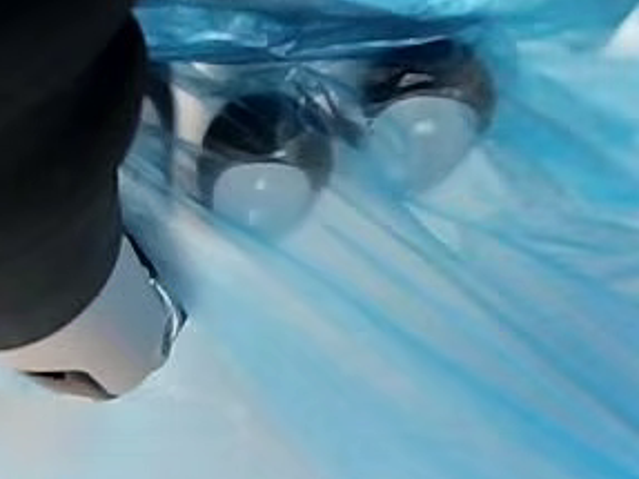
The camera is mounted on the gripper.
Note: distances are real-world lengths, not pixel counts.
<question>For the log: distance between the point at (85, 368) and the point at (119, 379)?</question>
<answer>1.0 cm</answer>
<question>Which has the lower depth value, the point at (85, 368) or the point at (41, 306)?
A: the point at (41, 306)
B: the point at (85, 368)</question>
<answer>A</answer>
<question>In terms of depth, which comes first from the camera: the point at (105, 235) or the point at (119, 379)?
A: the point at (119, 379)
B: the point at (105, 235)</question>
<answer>B</answer>
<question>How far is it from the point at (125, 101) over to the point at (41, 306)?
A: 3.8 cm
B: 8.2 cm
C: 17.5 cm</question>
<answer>A</answer>
